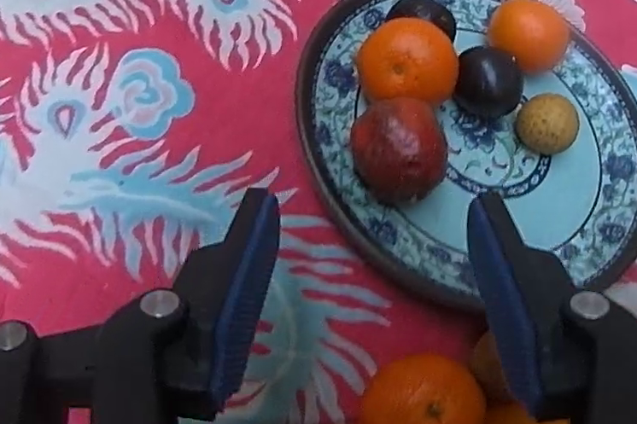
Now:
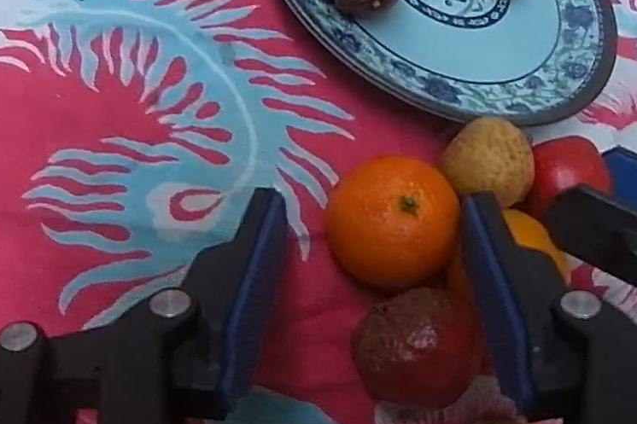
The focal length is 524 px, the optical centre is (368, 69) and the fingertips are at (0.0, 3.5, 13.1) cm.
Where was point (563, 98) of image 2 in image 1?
[597, 269]
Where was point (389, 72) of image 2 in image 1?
[425, 262]
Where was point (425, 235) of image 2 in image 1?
out of view
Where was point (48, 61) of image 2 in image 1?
[93, 249]
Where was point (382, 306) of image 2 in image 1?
out of view
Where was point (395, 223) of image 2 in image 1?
out of view
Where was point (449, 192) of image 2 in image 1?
[475, 392]
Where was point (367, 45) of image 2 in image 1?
[404, 232]
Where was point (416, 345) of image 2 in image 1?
out of view
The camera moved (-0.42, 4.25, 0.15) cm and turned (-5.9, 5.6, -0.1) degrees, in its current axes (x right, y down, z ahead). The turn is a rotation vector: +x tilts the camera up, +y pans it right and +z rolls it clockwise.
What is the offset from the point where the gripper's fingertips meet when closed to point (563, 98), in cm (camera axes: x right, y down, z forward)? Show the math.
Same point in image 1: (597, 269)
Lens distortion: too large to triangulate
Depth ≈ 17.3 cm
Right of the camera ≈ 6.8 cm
Down from the camera ≈ 1.0 cm
Offset = (right, down, depth) − fingertips = (6.8, 1.0, 17.3) − (0.0, 3.5, 13.1) = (6.8, -2.5, 4.2) cm
Between the fingers? no
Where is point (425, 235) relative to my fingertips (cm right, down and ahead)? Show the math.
Same point in image 1: out of view, so can't triangulate
Depth ≈ 11.6 cm
Right of the camera = (x − centre x) × depth / focal length = (425 − 368) × 11.6 / 524 = 1.3 cm
Down from the camera = (y − centre y) × depth / focal length = (235 − 69) × 11.6 / 524 = 3.7 cm
Offset = (right, down, depth) − fingertips = (1.3, 3.7, 11.6) − (0.0, 3.5, 13.1) = (1.3, 0.2, -1.5) cm
Between the fingers? yes
